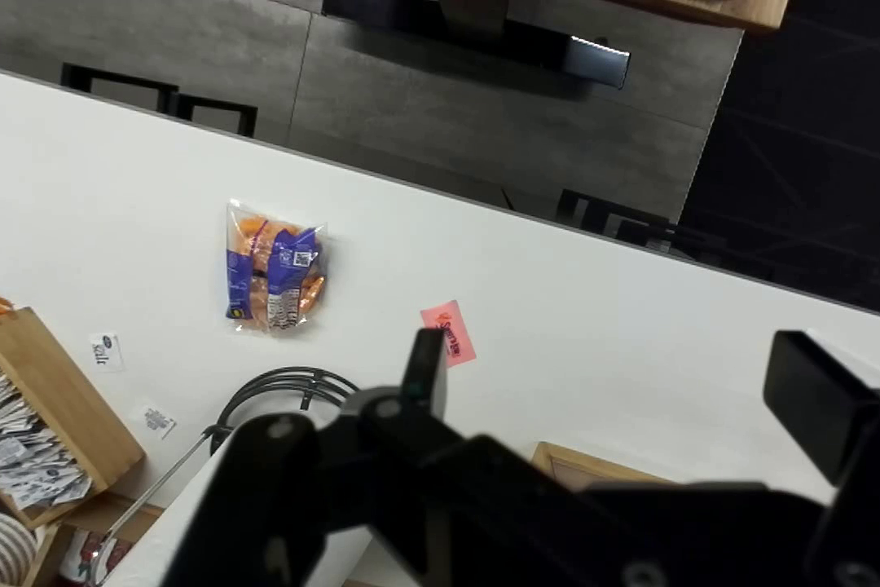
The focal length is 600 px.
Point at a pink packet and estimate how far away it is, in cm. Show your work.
Pixel: (442, 316)
Edge pixels: (438, 306), (459, 364)
Span in pixels = √((459 − 438)² + (364 − 306)²) = 62 px
Physical span ≈ 6.0 cm
Distance = focal length × physical span ÷ span in pixels = 600 × 6.0 ÷ 62 = 58.1 cm
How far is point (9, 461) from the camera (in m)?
0.501
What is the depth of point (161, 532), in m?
0.406
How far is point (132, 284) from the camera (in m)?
0.564
